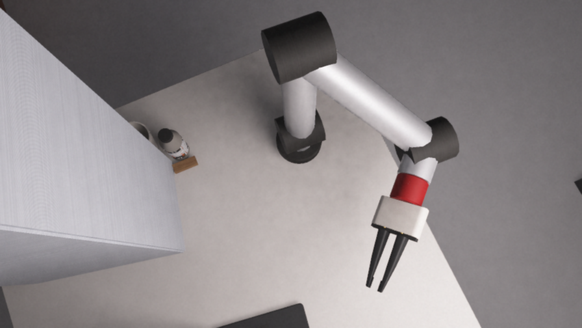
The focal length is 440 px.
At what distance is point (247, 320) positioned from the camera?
96.4 centimetres

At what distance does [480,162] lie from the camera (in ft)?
6.60

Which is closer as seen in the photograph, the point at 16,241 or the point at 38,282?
the point at 16,241

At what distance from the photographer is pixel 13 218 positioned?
1.242 ft

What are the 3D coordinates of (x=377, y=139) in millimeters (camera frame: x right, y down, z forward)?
(211, -60, 1071)

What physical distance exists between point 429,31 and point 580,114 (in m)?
0.81

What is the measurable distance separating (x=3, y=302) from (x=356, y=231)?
1668mm

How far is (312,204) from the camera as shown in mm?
1034

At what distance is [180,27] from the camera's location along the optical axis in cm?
215.7

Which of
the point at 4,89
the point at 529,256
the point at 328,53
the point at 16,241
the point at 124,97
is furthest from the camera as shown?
the point at 124,97

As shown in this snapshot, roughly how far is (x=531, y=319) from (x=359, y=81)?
168.0cm

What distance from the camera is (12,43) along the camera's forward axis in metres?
0.44

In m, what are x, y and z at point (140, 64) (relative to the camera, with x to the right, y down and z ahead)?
(-0.726, -0.481, 2.111)

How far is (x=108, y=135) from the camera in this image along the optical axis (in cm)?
65.7

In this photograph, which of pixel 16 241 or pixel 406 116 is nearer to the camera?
pixel 16 241

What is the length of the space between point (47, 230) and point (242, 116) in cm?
68.8

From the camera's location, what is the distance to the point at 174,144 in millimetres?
958
